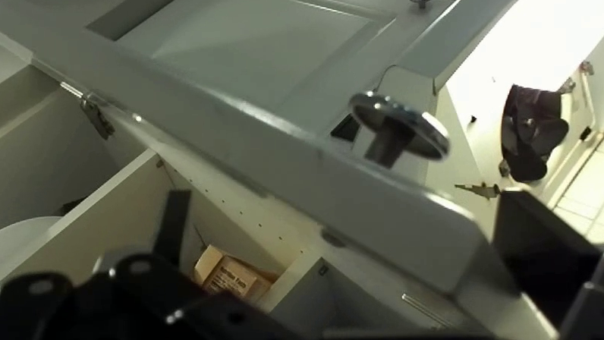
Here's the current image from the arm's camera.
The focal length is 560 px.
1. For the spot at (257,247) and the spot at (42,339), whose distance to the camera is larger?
The spot at (257,247) is more distant.
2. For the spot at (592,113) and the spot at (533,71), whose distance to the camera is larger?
The spot at (592,113) is more distant.
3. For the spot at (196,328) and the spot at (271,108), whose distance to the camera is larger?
The spot at (271,108) is more distant.
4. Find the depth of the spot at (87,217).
The camera is 67.3 centimetres from the spot at (87,217).
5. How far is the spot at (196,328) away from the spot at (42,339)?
Around 2.6 centimetres, point to point.
